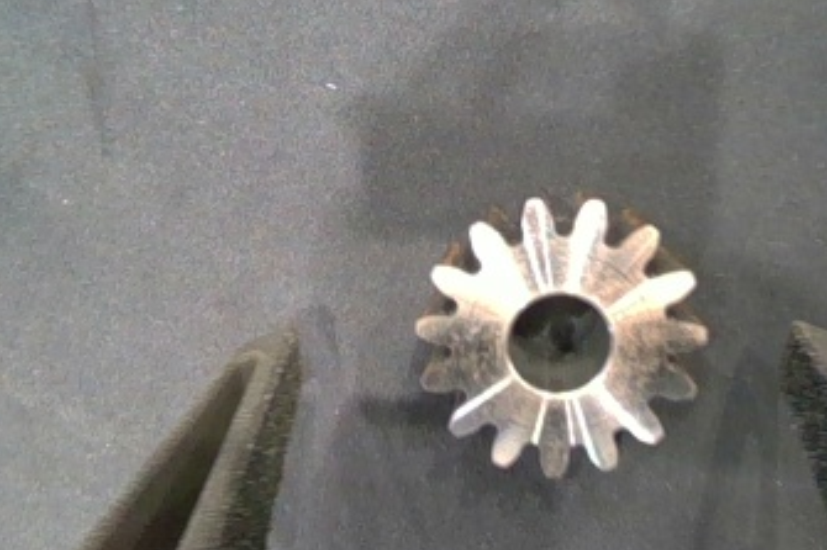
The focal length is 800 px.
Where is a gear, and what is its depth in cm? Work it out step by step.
Pixel: (559, 334)
Edge pixels: (423, 339), (704, 339)
Size in pixels = 704 − 423 = 281 px
True size ≈ 4.0 cm
Distance = focal length × true size ÷ size in pixels = 800 × 4.0 ÷ 281 = 11.4 cm
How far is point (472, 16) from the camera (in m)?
0.131
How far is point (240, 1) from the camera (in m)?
0.133
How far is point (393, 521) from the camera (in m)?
0.160
